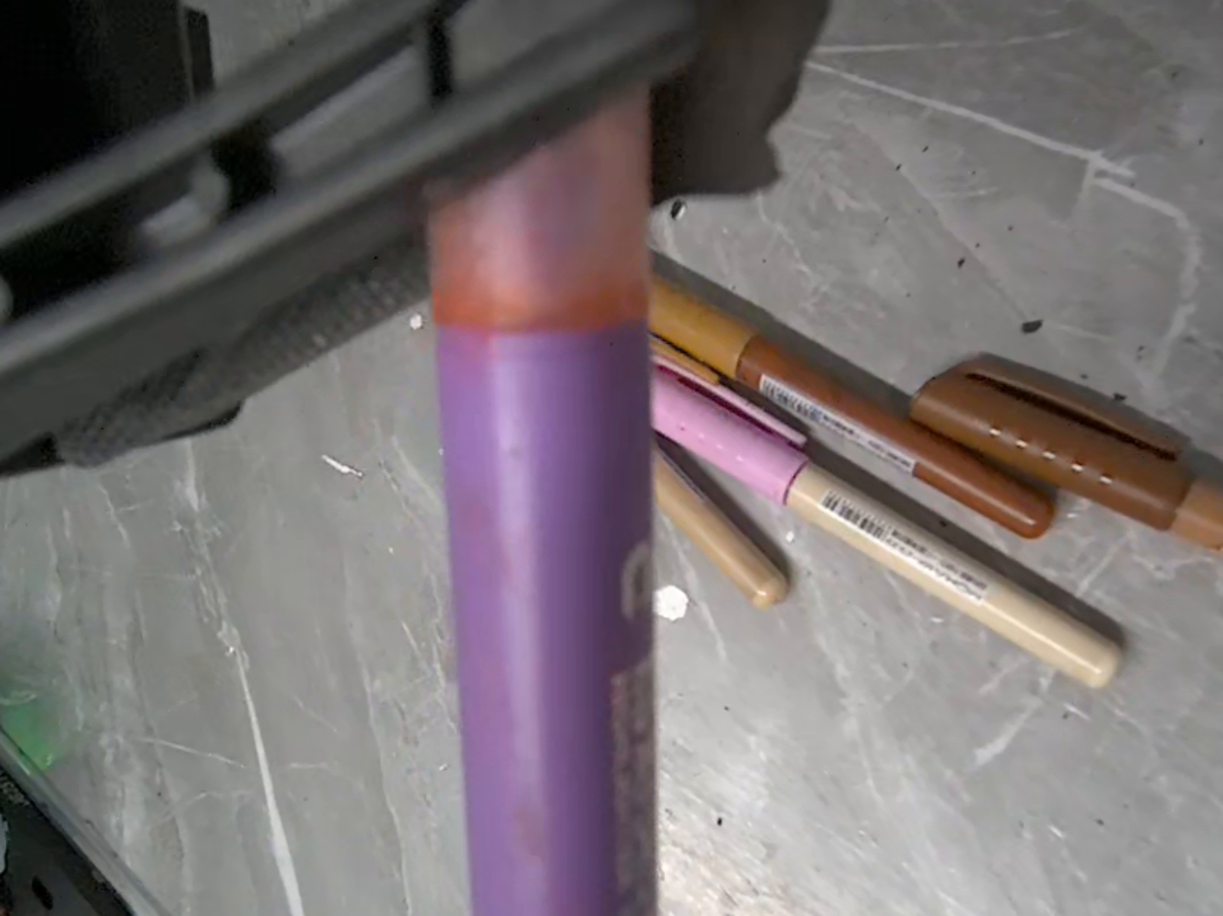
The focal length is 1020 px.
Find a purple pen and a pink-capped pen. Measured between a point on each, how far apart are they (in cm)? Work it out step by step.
Purple pen: pixel (536, 243), depth ≈ 6.3 cm
Pink-capped pen: pixel (707, 420), depth ≈ 26.0 cm
Gap in the image plane ≈ 4.1 cm
Depth gap = 26.0 − 6.3 = 19.7 cm
Distance = √(gap in the image plane² + depth gap²) = √(4.1² + 19.7²) = 20.1 cm
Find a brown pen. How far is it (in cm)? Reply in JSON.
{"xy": [1032, 420], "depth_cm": 22.2}
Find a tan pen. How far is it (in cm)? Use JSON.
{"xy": [729, 546], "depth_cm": 25.9}
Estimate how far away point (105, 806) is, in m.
0.399
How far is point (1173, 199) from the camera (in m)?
0.218
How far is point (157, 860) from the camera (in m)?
0.383
